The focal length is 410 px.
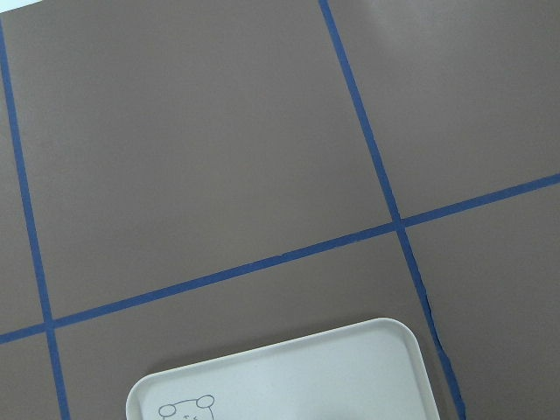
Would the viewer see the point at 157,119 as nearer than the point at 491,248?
No

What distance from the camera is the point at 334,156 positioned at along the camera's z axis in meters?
0.460

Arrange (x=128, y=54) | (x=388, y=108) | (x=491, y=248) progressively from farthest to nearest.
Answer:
(x=128, y=54) → (x=388, y=108) → (x=491, y=248)

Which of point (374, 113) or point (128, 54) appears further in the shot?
point (128, 54)

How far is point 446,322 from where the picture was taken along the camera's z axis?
423mm

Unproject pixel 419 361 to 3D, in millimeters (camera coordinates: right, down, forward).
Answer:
(141, 151, 412)

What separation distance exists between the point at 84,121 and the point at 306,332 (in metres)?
0.358

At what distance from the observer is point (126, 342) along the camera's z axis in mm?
443

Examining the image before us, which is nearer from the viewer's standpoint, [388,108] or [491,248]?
[491,248]

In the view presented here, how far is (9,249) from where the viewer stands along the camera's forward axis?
0.469m

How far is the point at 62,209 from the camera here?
472 millimetres

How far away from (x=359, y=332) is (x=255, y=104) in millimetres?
280

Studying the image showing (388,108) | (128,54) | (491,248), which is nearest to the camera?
(491,248)

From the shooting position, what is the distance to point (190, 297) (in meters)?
0.446

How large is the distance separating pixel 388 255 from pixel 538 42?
0.303m

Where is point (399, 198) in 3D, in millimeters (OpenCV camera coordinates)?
(131, -16, 447)

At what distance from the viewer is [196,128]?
1.565 feet

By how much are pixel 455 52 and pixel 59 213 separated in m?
0.496

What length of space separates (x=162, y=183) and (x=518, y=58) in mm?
432

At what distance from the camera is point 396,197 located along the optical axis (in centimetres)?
44.8

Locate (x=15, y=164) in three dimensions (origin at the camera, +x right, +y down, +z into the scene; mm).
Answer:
(-317, -58, 486)

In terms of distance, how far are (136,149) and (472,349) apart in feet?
1.407

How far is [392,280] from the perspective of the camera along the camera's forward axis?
0.434 metres
